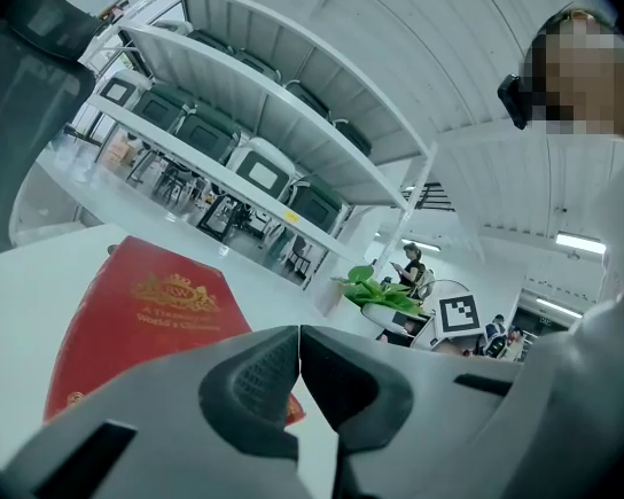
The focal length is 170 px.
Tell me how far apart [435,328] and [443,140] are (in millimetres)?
2399

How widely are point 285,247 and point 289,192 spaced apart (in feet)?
11.481

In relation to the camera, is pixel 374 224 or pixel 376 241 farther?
pixel 376 241

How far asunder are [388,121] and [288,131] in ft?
2.121

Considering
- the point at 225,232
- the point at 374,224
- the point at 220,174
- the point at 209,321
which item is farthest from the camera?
the point at 225,232

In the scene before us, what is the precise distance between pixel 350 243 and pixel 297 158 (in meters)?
0.782

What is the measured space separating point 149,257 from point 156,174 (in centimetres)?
471.0

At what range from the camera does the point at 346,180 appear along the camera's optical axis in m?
1.107

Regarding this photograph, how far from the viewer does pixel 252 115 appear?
834mm

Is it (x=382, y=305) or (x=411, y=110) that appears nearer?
(x=382, y=305)

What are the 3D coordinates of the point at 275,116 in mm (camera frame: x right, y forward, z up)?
(-185, 771, 714)

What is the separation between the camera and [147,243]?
0.206 meters

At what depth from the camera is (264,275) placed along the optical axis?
121.0 centimetres

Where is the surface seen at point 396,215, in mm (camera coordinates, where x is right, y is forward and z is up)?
(2398, 4645, 952)

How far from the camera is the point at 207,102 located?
847mm

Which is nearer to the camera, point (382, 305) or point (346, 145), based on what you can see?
point (382, 305)

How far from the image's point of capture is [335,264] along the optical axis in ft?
4.597

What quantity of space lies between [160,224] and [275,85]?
94.2cm

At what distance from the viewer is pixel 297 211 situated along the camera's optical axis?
85.8cm

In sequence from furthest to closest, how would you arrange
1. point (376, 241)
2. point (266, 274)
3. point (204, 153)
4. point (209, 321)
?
point (376, 241) → point (266, 274) → point (204, 153) → point (209, 321)

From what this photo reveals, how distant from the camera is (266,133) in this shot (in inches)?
39.43

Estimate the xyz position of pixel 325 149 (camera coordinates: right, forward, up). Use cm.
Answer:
(8.0, 88.4, 55.7)

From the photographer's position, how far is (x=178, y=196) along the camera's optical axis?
306.8 cm
